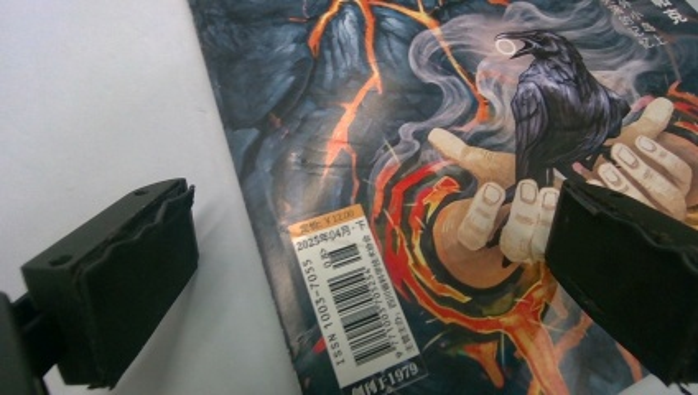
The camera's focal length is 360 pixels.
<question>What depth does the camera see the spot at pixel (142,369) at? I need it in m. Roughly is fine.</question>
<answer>~0.08 meters</answer>
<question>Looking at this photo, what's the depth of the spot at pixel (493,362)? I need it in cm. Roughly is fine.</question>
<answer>~9 centimeters</answer>
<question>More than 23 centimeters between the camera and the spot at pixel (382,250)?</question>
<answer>nope</answer>
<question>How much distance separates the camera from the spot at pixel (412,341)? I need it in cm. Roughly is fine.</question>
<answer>~9 centimeters</answer>
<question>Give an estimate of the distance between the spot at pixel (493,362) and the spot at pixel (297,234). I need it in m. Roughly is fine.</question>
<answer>~0.06 meters</answer>
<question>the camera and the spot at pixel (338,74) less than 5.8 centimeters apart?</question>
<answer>nope</answer>
